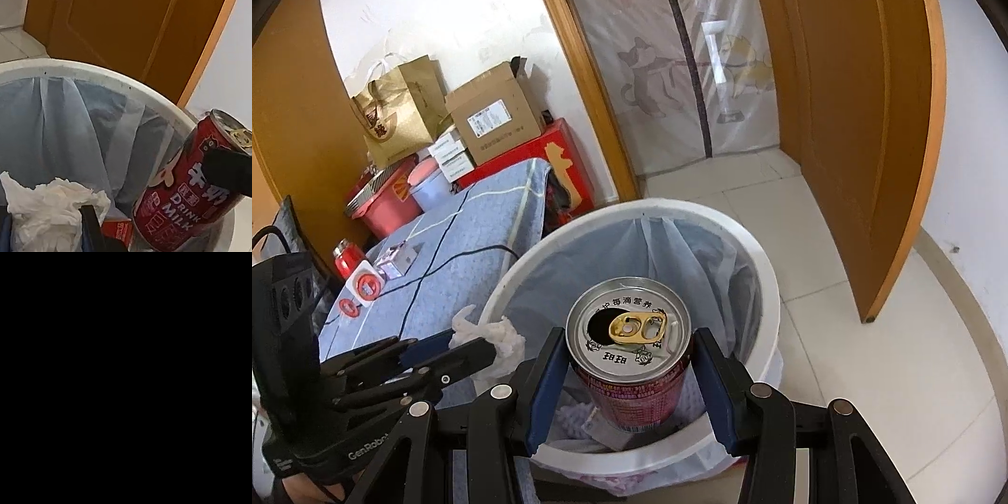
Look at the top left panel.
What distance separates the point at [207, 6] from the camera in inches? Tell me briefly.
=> Estimated at 24.5 inches.
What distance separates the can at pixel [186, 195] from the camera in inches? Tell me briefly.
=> Estimated at 6.5 inches.
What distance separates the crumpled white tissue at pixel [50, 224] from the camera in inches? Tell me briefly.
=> Estimated at 4.2 inches.
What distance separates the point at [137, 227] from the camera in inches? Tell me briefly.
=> Estimated at 7.4 inches.
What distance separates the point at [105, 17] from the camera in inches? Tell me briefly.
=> Estimated at 37.3 inches.
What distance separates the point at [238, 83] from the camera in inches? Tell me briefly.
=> Estimated at 41.1 inches.
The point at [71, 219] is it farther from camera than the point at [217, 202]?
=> no
